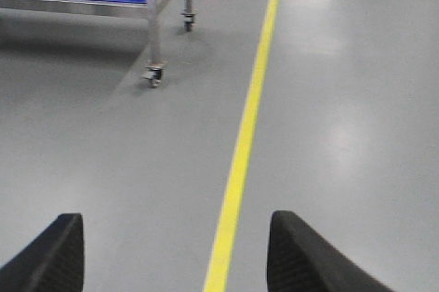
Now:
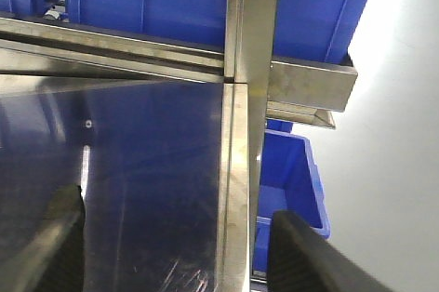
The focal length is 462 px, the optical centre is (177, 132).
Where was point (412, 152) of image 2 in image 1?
[271, 109]
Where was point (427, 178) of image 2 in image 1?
[284, 127]
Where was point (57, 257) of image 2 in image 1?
on the gripper
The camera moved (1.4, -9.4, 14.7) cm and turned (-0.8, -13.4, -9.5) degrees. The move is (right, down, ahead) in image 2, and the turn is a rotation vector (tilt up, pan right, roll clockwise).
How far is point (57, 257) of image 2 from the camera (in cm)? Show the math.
Same point in image 1: it moves with the camera, so can't triangulate
Depth by eye ≈ 9.4 cm
